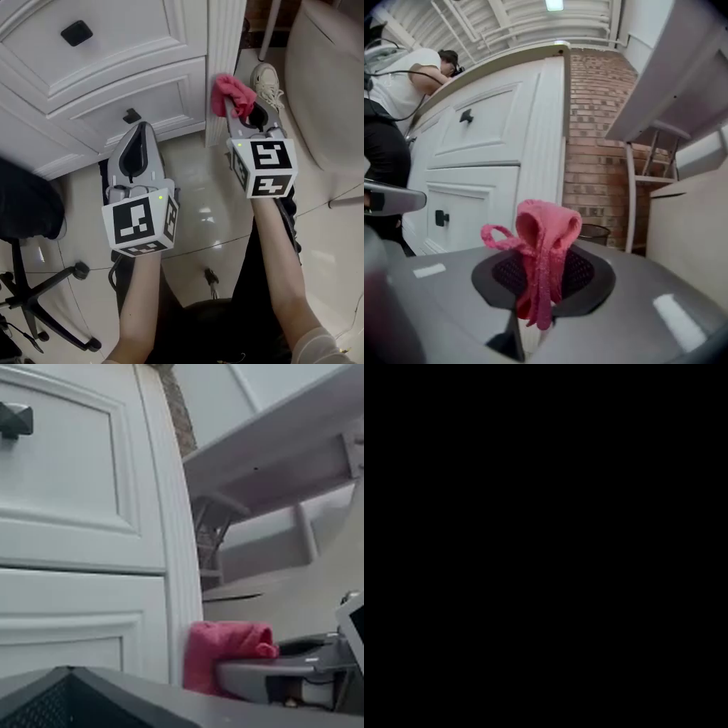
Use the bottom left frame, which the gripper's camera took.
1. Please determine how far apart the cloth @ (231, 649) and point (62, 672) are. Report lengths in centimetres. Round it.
The distance is about 15 cm.
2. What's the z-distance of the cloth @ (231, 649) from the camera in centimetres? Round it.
I'd say 21 cm.
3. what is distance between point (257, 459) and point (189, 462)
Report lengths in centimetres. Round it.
Straight line: 16 cm.
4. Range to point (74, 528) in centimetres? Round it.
17 cm or so.
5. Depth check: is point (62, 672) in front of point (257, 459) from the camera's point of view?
Yes.
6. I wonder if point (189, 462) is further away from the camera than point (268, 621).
Yes.
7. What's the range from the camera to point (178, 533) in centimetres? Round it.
Maybe 26 cm.
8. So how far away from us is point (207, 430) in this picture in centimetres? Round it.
142 cm, roughly.
